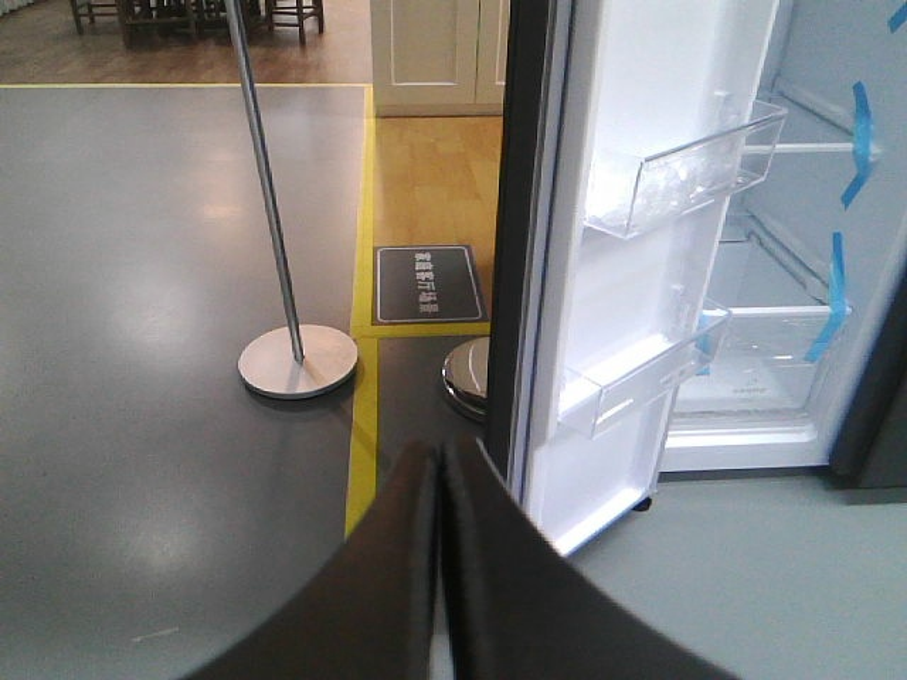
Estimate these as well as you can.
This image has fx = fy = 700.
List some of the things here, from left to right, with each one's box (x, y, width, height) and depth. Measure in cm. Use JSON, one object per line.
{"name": "metal pole stand", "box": [225, 0, 132, 400], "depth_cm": 161.9}
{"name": "round metal base", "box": [238, 324, 119, 76], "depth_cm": 160.5}
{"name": "black floor sign", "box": [374, 245, 112, 79], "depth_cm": 199.3}
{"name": "open white refrigerator", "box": [488, 0, 419, 552], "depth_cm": 93.1}

